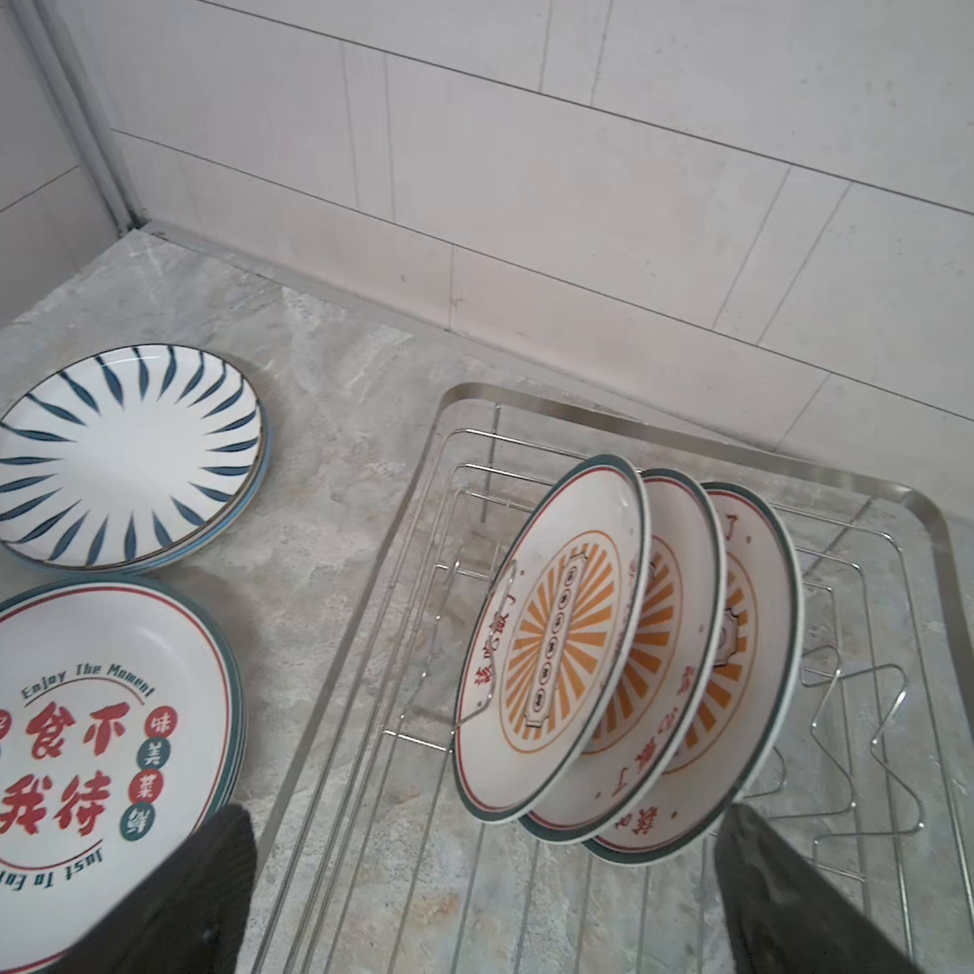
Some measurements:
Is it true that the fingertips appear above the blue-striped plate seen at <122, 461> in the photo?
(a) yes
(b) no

(b)

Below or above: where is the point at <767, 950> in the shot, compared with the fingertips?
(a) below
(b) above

(a)

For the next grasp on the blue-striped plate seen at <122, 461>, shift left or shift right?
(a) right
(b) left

(b)

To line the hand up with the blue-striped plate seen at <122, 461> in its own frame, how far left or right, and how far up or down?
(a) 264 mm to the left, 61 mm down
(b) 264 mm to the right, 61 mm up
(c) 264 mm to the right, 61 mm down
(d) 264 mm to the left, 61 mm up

(a)

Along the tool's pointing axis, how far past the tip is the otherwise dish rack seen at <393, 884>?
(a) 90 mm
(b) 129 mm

(b)

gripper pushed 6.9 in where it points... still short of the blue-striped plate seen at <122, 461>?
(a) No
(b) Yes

(b)

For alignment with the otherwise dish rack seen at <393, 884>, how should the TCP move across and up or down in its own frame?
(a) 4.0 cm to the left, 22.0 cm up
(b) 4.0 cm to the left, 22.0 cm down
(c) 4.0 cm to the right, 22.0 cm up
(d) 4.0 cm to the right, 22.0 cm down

(b)

